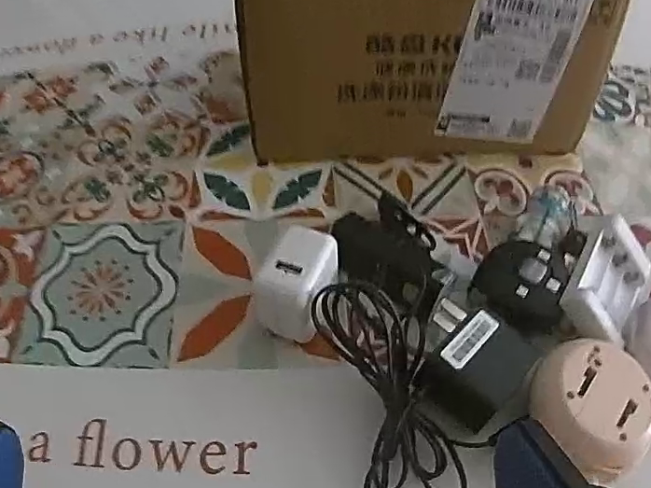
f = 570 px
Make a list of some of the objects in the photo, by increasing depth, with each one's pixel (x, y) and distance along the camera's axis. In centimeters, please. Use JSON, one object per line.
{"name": "black power adapter", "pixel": [483, 368], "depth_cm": 24.6}
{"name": "white charger", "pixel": [303, 260], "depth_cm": 27.3}
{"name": "black power adapter", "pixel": [524, 283], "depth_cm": 27.7}
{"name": "white charger", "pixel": [608, 281], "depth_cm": 28.1}
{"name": "black power adapter", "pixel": [392, 255], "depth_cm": 29.4}

